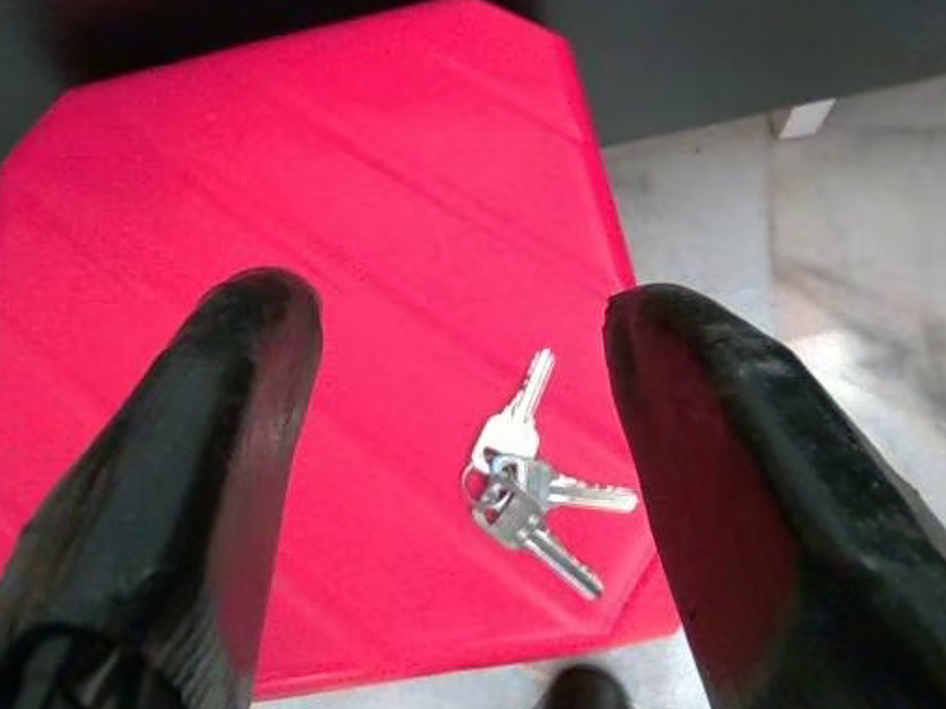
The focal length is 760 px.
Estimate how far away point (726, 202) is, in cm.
77.2
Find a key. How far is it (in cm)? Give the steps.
Pixel: (508, 512)
Opposite edges: (485, 490), (593, 598)
Size in the image = sqrt((593 - 485)**2 + (598 - 490)**2) = 153 px
Real size ~ 5.0 cm
Distance from the camera = focal length * real size / size in the image = 760 * 5.0 / 153 = 24.8 cm
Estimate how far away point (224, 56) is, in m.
0.365
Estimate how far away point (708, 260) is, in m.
0.753
